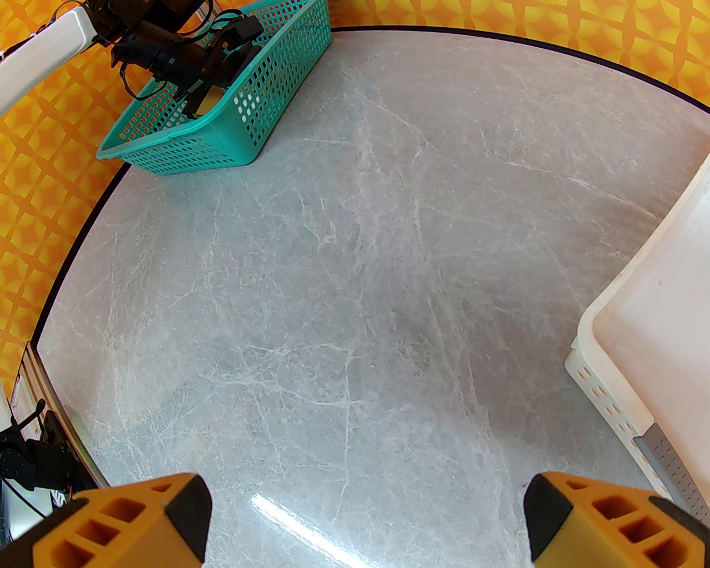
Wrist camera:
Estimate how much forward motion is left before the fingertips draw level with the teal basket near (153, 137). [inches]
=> 11.9 in
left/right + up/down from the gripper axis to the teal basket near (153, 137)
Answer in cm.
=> 21.9 cm left and 9.8 cm up
